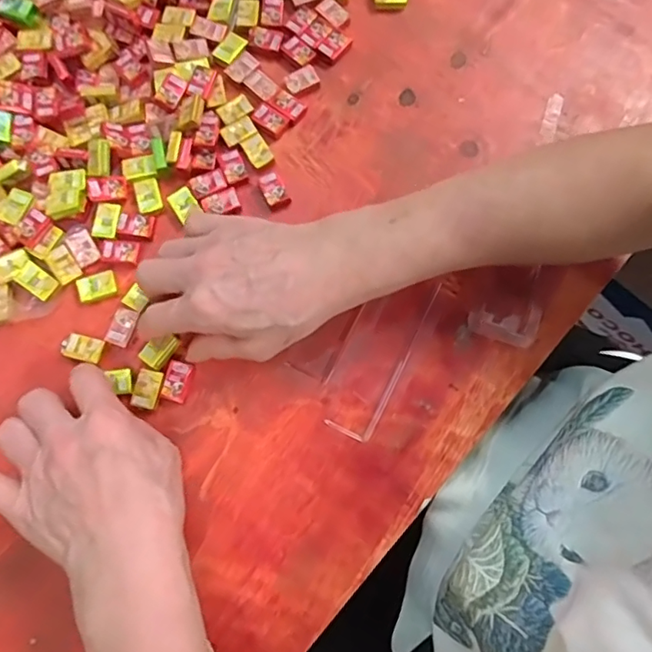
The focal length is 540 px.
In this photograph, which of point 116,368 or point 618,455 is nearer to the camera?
point 618,455

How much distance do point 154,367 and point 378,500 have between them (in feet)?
0.559

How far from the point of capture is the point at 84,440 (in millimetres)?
287

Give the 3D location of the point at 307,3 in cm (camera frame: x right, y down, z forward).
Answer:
(-1.5, -25.6, 42.6)

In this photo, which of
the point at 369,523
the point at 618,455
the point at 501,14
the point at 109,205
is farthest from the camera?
the point at 501,14

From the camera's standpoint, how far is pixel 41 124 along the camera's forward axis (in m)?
0.398

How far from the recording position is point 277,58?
41.7cm

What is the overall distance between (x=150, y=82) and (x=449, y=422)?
33.1cm

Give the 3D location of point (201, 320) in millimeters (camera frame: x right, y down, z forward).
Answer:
(-71, -3, 303)

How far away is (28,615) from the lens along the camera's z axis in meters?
0.332

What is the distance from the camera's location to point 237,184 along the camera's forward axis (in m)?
0.392

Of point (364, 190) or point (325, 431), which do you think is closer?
point (325, 431)

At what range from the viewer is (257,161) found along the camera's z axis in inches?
15.55

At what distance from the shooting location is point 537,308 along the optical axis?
36.5 centimetres

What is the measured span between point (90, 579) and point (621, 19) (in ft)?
1.737

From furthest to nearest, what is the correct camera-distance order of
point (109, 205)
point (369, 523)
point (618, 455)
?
point (109, 205), point (369, 523), point (618, 455)

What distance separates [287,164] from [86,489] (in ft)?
0.843

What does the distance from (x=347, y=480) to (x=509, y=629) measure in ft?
0.410

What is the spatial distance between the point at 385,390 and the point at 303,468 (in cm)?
7.5

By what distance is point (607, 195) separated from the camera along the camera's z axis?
0.919ft

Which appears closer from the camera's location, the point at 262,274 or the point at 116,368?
the point at 262,274

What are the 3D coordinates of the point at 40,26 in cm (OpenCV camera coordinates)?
(-22.2, -23.2, 41.7)

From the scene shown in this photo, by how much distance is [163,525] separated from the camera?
0.272 m
